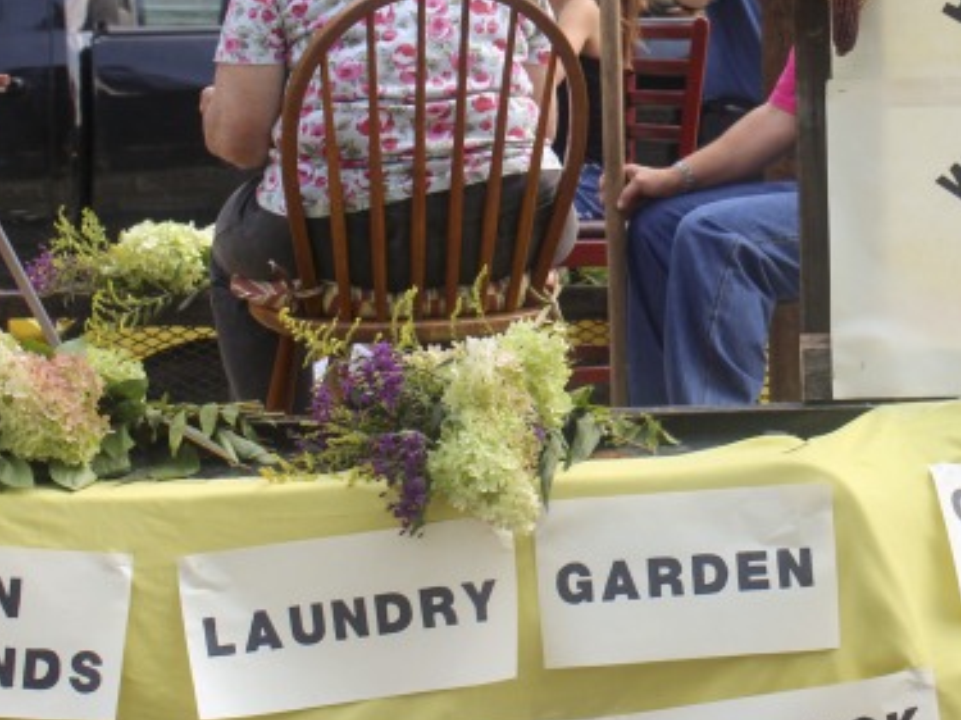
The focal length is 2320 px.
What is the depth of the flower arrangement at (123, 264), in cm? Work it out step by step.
Edges: (33, 260), (209, 283)
Actual size ≈ 36.7 cm
Size in pixels = √((209 - 33)² + (283 - 260)²) = 177 px
Depth = focal length × actual size / size in pixels = 2320 × 36.7 / 177 = 481.0 cm
